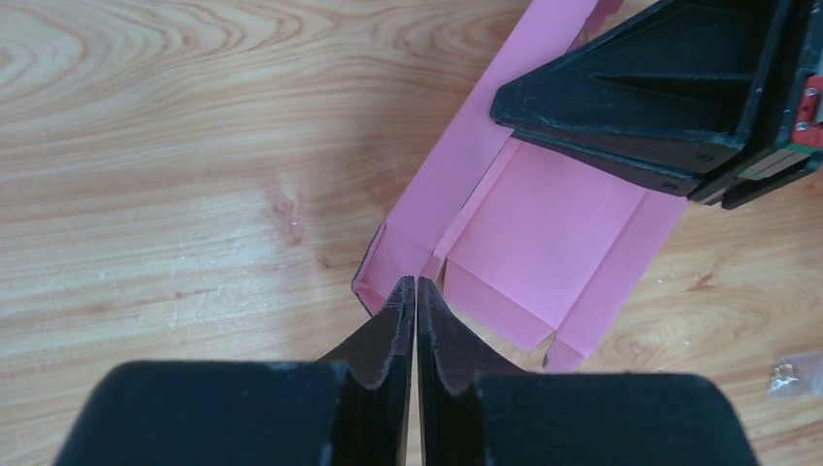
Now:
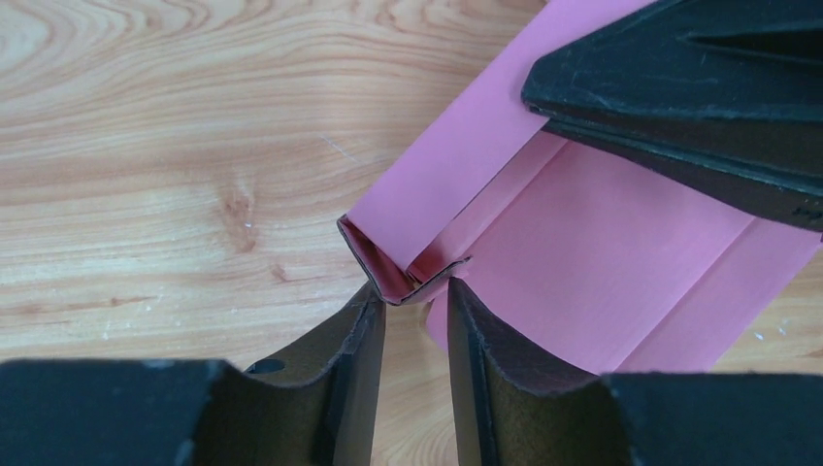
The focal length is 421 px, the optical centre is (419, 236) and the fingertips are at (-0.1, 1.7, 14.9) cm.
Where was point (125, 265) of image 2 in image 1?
[185, 263]
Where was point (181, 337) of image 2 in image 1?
[242, 319]
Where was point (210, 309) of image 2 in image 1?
[266, 294]
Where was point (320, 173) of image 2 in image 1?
[353, 177]
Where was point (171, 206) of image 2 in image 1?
[223, 210]
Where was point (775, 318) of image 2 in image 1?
[669, 268]
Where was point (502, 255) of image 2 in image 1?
[490, 228]
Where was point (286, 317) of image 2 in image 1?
[331, 296]
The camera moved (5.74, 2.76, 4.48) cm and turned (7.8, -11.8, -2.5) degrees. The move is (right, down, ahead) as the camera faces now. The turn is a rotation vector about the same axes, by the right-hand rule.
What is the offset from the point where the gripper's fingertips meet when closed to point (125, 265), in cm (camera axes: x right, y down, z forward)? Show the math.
In image 1: (185, 263)
Lens distortion: small
Corrected for the turn = (185, 263) rotated by (-7.8, 11.8, 2.5) degrees = (284, 309)
Disparity in x = 284 - 125 = 159 px
Pixels from centre = 284 - 419 = -135 px
Depth = (focal length * move right - pixels from centre * move ahead) / disparity = (421 * 5.74 - (-135) * 4.48) / 159 = (2416.54 - (-604.8)) / 159 = 3021.34 / 159 = 19.0 cm
Right of the camera = (x - centre x) * depth / focal length = (125 - 419) * 19.0 / 421 = -13.3 cm
Down from the camera = (y - centre y) * depth / focal length = (265 - 236) * 19.0 / 421 = 1.3 cm
Offset = (right, down, depth) - fingertips = (-13.3, 1.3, 19.0) - (-0.1, 1.7, 14.9) = (-13.2, -0.4, 4.1) cm
Between the fingers? no
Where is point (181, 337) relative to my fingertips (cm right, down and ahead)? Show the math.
In image 1: (242, 319)
Lens distortion: small
Corrected for the turn = (242, 319) rotated by (-7.8, 11.8, 2.5) degrees = (329, 368)
Disparity in x = 329 - 181 = 148 px
Pixels from centre = 329 - 419 = -90 px
Depth = (focal length * move right - pixels from centre * move ahead) / disparity = (421 * 5.74 - (-90) * 4.48) / 148 = (2416.54 - (-403.2)) / 148 = 2819.74 / 148 = 19.1 cm
Right of the camera = (x - centre x) * depth / focal length = (181 - 419) * 19.1 / 421 = -10.8 cm
Down from the camera = (y - centre y) * depth / focal length = (337 - 236) * 19.1 / 421 = 4.6 cm
Offset = (right, down, depth) - fingertips = (-10.8, 4.6, 19.1) - (-0.1, 1.7, 14.9) = (-10.7, 2.9, 4.2) cm
Between the fingers? no
